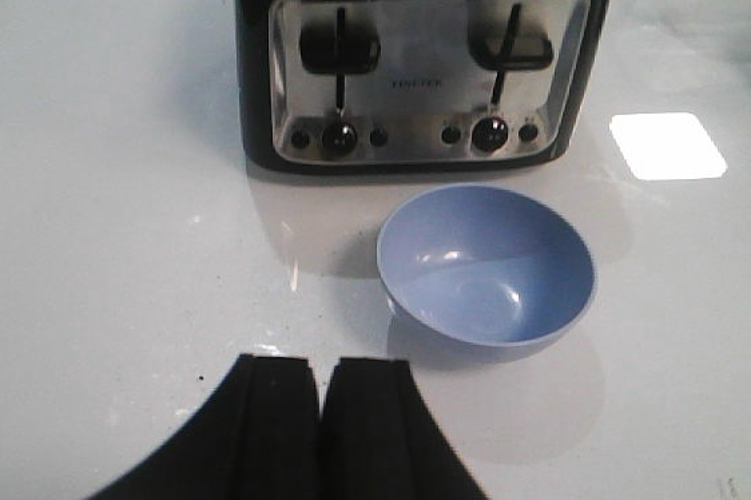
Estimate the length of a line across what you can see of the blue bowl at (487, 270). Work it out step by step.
Physical span ≈ 13.3 cm
Opposite edges: (381, 231), (589, 300)
Apparent span = √((589 − 381)² + (300 − 231)²) = 219 px
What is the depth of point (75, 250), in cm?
49.0
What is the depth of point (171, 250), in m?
0.489
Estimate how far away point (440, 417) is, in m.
0.399
